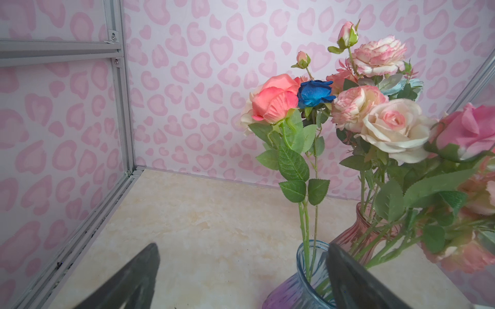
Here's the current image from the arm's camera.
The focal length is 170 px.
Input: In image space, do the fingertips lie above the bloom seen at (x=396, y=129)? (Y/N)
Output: N.
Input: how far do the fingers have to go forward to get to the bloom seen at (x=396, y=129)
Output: Approximately 14.5 centimeters.
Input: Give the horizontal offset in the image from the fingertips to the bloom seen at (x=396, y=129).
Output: Close to 19.4 centimeters right.
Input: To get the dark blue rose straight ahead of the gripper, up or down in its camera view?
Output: That's a move up.
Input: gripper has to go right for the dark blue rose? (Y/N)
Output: Y
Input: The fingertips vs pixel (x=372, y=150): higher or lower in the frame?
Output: The fingertips are lower in the frame.
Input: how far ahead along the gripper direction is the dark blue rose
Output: The dark blue rose is 21.3 centimeters ahead.
